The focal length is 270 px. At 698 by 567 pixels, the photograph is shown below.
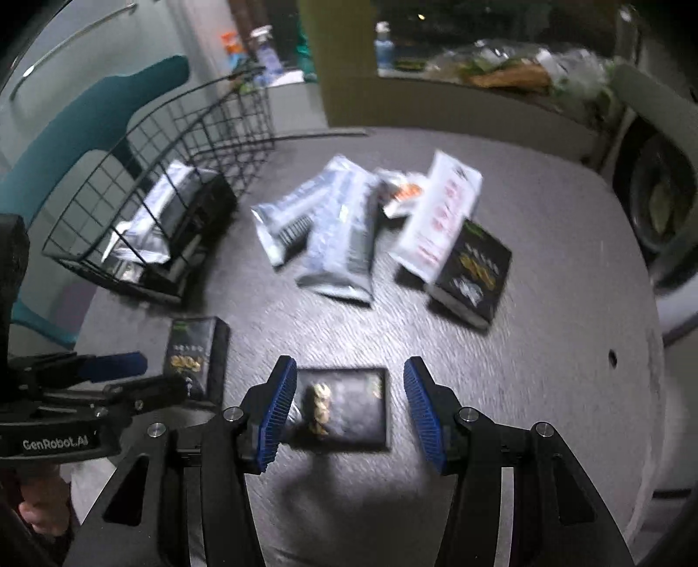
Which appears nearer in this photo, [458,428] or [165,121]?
[458,428]

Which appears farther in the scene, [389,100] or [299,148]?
[389,100]

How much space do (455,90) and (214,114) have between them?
2.696 feet

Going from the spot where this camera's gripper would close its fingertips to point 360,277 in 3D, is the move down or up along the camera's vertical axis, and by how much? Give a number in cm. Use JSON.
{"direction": "up", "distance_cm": 4.9}

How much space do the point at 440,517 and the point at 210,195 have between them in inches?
12.37

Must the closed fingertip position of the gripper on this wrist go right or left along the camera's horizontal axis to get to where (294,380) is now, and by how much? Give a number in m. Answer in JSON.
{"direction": "left", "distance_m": 0.025}

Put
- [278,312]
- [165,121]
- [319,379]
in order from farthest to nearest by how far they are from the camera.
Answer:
[165,121]
[278,312]
[319,379]

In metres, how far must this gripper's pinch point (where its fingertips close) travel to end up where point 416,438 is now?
0.067

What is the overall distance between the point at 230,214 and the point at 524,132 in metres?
0.833

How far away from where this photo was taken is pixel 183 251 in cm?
19.5

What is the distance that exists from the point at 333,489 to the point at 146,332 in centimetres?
21.8

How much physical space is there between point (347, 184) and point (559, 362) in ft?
0.679

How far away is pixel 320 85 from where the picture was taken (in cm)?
35.1

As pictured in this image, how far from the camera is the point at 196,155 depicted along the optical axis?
352mm

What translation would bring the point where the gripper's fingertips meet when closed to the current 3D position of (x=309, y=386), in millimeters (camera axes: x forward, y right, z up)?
(29, -24, -19)

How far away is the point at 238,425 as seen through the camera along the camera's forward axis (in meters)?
0.072

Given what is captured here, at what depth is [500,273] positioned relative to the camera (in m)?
0.161

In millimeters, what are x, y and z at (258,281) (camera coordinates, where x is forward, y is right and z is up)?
(213, -73, 11)

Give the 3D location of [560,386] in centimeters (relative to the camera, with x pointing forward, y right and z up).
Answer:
(13.6, 15.0, -6.4)

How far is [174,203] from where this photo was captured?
17.3 cm

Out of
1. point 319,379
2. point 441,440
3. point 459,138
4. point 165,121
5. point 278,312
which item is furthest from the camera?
point 165,121

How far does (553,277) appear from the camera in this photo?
173mm

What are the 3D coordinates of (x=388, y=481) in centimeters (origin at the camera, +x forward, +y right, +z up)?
(13.4, 2.5, -11.3)

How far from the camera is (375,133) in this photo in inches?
11.45

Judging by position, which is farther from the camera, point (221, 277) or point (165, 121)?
point (165, 121)

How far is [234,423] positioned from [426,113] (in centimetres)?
87.5

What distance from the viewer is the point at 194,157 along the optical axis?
352mm
